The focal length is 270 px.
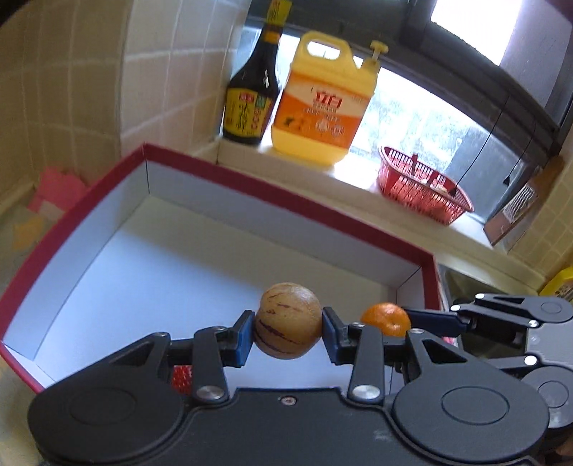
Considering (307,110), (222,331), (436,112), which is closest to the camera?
(222,331)

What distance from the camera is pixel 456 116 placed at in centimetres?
41.7

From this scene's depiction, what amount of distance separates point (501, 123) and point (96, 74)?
0.646 metres

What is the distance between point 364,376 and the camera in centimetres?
6.5

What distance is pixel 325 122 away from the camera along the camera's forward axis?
0.401m

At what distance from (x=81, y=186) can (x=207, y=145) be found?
0.225 metres

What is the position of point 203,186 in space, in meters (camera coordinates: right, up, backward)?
(-0.079, 0.060, -0.238)

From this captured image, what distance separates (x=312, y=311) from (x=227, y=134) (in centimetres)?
39.1

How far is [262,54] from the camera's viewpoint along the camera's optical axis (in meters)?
0.345

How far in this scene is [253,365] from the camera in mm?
189

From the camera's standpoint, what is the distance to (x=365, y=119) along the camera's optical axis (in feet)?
1.548

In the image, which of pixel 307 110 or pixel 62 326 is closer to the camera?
pixel 62 326

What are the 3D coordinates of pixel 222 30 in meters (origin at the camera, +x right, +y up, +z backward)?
(-0.088, 0.295, -0.262)

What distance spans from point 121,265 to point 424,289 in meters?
0.274

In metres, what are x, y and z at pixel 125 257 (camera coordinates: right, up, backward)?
(-0.147, -0.007, -0.210)

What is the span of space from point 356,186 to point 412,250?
24.4 centimetres

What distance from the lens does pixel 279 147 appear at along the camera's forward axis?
0.444 metres

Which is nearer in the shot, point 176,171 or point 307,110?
point 176,171

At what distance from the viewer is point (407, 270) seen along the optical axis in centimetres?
24.8

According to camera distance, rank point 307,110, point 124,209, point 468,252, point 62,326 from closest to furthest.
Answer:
point 62,326
point 124,209
point 307,110
point 468,252

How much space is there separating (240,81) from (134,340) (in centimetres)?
38.8

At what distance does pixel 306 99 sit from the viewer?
376mm
